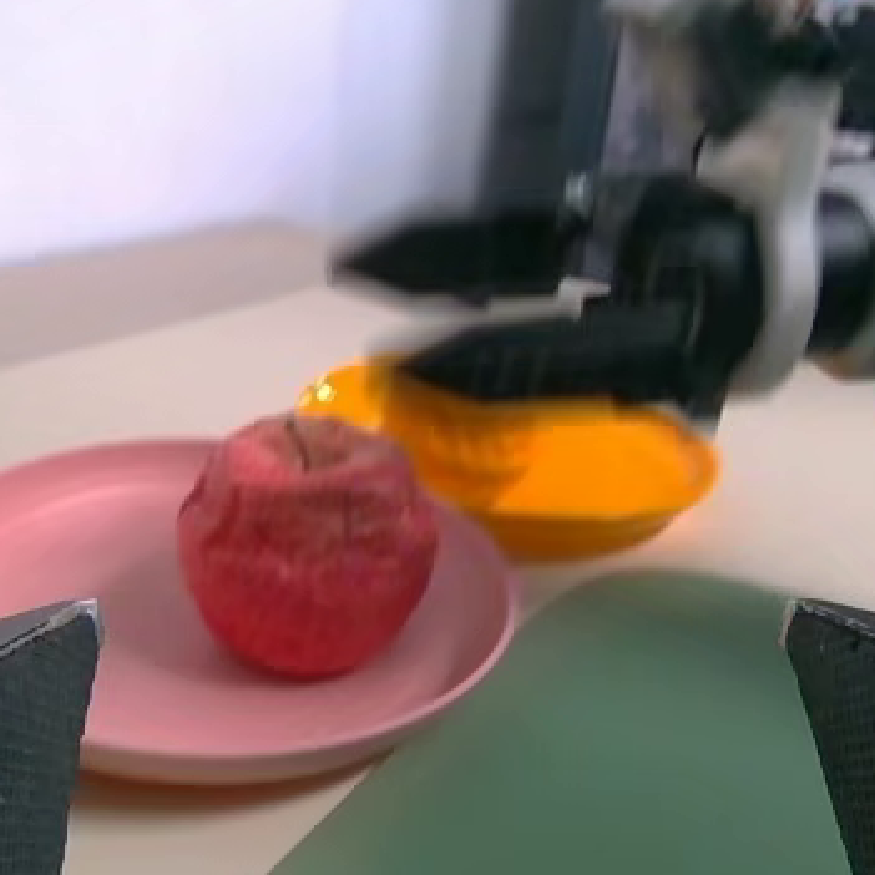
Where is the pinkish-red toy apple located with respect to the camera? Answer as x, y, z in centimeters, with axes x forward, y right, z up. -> 28.4, -1.3, 0.8
